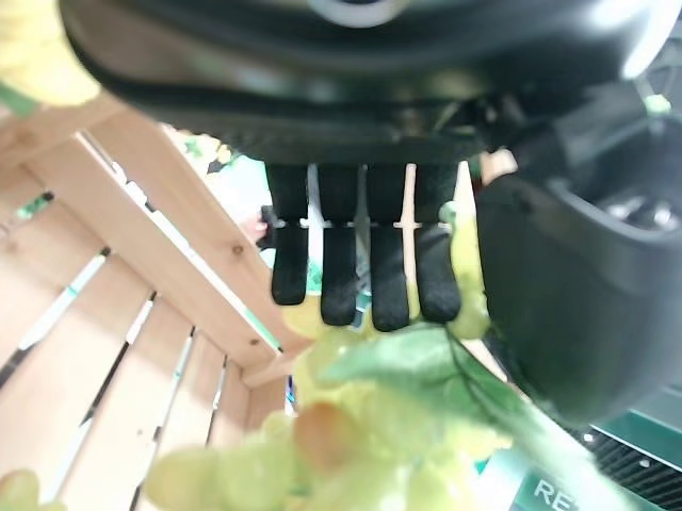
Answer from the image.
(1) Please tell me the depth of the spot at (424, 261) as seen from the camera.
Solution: Estimated at 102mm.
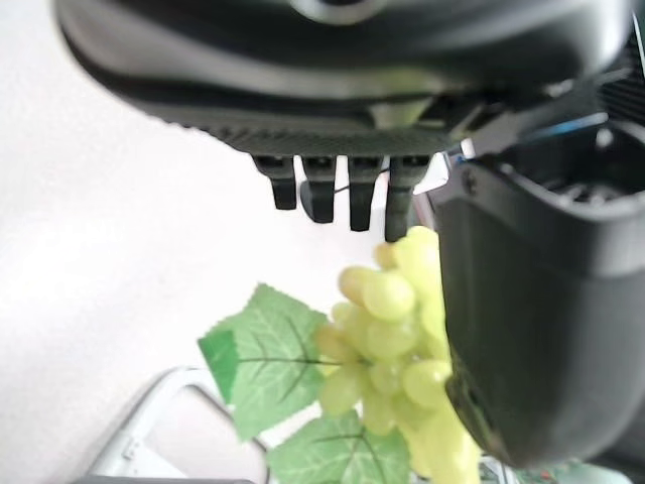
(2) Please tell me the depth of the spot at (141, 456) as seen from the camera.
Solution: Estimated at 611mm.
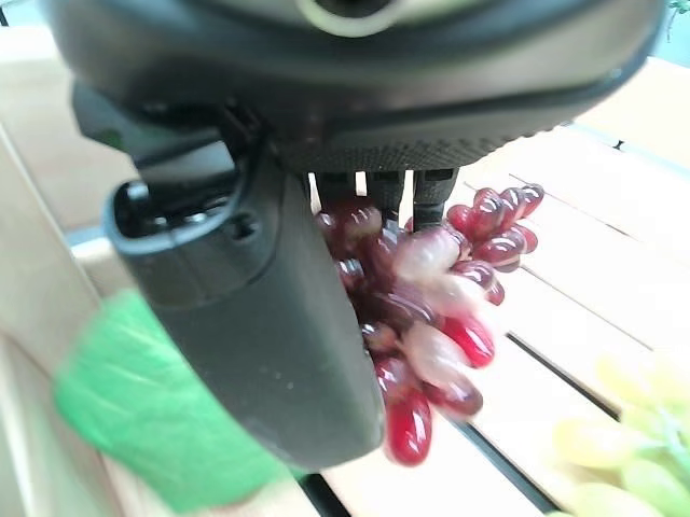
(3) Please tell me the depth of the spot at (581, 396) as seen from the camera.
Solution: Estimated at 176mm.
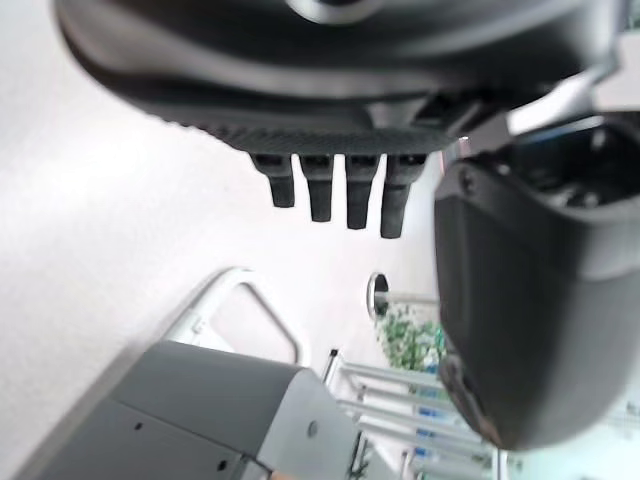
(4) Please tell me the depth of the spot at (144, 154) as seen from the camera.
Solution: Estimated at 632mm.
